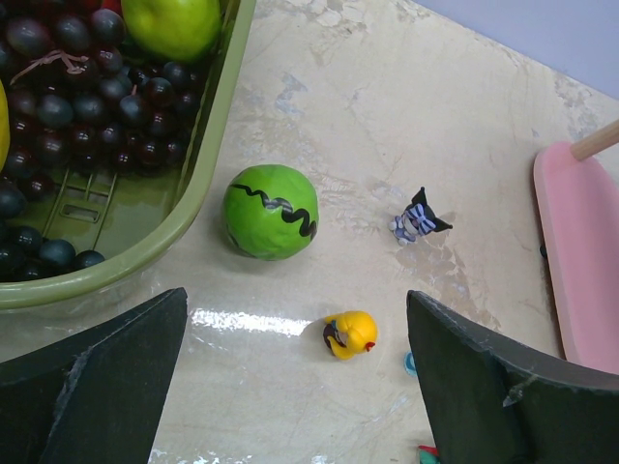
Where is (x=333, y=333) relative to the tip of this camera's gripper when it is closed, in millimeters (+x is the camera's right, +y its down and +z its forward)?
(24, 62, 185)

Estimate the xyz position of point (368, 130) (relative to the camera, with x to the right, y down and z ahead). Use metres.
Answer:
(0.063, -0.128, 0.458)

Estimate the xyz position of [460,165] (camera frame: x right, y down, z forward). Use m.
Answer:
(0.195, -0.093, 0.505)

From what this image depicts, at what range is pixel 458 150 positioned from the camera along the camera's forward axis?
0.514 m

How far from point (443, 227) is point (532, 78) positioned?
0.464 metres

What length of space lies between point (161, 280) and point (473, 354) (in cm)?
27.5

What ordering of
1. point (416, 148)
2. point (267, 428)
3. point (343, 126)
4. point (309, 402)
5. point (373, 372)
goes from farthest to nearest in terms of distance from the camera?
point (416, 148) > point (343, 126) > point (373, 372) > point (309, 402) > point (267, 428)

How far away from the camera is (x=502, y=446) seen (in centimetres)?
7.3

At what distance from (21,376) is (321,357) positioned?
0.292 metres

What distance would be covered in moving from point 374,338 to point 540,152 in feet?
1.437

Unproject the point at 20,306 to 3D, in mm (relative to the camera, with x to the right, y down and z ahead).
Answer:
(-104, 25, 131)

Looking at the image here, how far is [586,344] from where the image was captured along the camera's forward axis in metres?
0.444

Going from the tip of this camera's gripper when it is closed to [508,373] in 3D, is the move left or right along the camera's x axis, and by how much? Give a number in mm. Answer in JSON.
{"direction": "right", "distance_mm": 45}

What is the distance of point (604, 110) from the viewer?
0.732 m

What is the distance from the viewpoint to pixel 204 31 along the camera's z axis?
27.7cm

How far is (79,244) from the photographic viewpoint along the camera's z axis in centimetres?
27.3

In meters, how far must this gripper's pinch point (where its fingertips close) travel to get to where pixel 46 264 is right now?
0.176

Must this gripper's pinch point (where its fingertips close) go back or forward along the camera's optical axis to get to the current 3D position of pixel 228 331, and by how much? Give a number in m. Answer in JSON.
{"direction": "forward", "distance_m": 0.168}

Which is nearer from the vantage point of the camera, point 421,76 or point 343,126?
point 343,126

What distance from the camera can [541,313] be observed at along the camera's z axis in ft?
1.551

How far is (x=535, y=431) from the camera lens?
0.063m

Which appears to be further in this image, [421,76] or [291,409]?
[421,76]

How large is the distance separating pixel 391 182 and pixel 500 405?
0.387 meters

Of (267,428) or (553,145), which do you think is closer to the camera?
(267,428)

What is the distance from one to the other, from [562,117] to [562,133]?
0.041 meters

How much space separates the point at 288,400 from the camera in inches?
12.50

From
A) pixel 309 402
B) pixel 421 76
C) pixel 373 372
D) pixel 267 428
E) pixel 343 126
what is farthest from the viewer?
pixel 421 76
